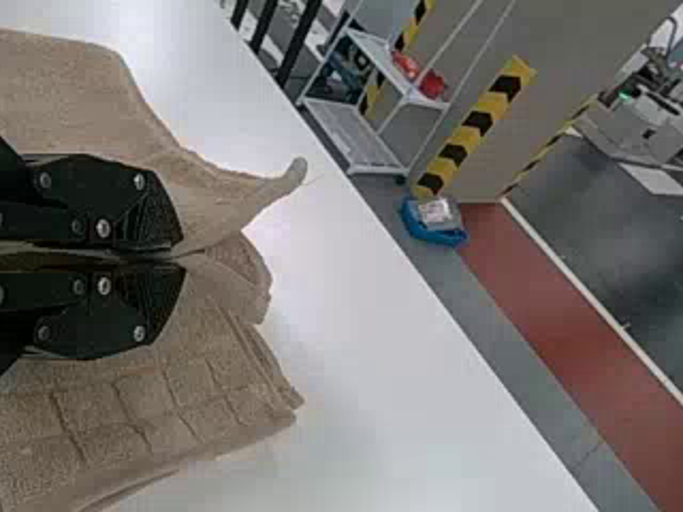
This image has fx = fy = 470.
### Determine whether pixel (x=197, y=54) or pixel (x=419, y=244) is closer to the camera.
pixel (x=197, y=54)

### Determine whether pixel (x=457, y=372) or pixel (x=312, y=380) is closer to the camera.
pixel (x=312, y=380)

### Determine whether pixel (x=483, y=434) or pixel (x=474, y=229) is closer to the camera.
pixel (x=483, y=434)

